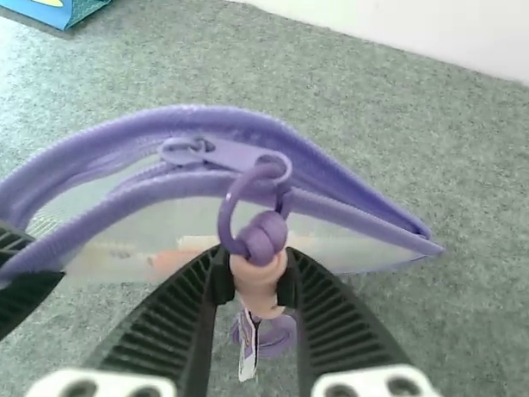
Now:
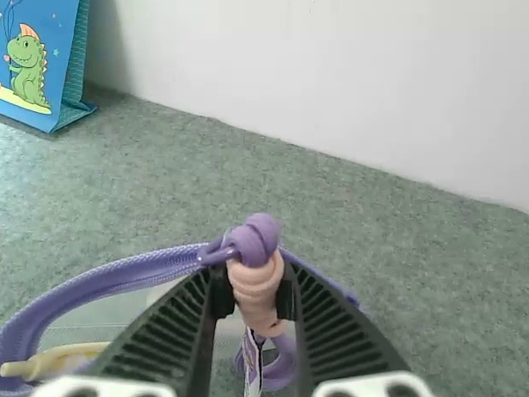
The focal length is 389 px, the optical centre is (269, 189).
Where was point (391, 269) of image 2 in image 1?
[465, 189]
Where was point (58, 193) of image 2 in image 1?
[80, 100]
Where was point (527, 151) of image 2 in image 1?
out of view
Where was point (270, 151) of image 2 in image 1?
[318, 45]
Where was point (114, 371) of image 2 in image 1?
on the gripper
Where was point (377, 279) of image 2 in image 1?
[447, 200]
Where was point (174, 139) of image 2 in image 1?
[203, 33]
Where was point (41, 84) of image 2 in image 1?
out of view
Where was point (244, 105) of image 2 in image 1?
out of view
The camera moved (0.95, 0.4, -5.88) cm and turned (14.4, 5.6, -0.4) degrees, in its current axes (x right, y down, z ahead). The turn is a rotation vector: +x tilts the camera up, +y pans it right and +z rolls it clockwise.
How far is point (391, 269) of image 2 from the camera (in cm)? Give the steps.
Same point in image 1: (465, 189)
Lens distortion: small
With the camera's turn undone = (465, 189) rotated by (-14.4, -5.6, 0.4) degrees = (424, 288)
Shift in x = 424 - 391 = 33 px
Pixels from centre = 424 - 269 = 155 px
Depth = (focal length * move right - pixels from centre * move ahead) / shift = (389 * 0.95 - 155 * (-5.88)) / 33 = (369.55 - (-911.4)) / 33 = 1280.95 / 33 = 38.8 cm
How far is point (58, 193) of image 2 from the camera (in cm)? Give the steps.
Same point in image 1: (80, 100)
Lens distortion: small
With the camera's turn undone = (80, 100) rotated by (-14.4, -5.6, 0.4) degrees = (37, 196)
Shift in x = 37 - 58 = -21 px
Pixels from centre = 37 - 269 = -232 px
Depth = (focal length * move right - pixels from centre * move ahead) / shift = (389 * 0.95 - (-232) * (-5.88)) / (-21) = (369.55 - 1364.16) / (-21) = -994.61 / (-21) = 47.4 cm
